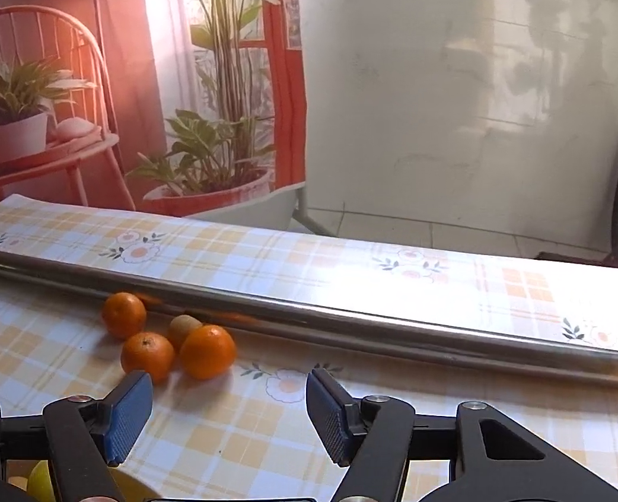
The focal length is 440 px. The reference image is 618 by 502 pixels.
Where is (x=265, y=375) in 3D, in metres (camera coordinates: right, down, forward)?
(-0.029, 0.085, 0.296)

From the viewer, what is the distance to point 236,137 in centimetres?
106.3

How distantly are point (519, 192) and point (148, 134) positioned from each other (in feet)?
3.643

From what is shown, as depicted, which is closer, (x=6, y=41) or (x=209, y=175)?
(x=6, y=41)

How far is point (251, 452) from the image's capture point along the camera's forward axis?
0.243m

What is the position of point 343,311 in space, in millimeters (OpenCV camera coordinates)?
(24, 42, 309)

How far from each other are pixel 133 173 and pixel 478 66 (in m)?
0.990

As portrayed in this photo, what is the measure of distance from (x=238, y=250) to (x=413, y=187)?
3.460 ft

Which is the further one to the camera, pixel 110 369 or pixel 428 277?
pixel 428 277

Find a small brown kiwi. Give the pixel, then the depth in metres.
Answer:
[186, 327], 0.303 metres

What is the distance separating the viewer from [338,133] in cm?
133.5

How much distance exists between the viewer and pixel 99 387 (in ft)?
0.910

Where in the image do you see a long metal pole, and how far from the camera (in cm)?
(309, 320), 30.8 cm

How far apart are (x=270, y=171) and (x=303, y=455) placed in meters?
0.977

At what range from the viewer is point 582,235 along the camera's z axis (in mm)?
1301

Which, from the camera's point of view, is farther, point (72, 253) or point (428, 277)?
point (72, 253)

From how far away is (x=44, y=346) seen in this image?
1.006 ft

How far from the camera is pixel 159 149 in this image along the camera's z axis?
974 mm

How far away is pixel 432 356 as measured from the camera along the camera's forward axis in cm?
29.2
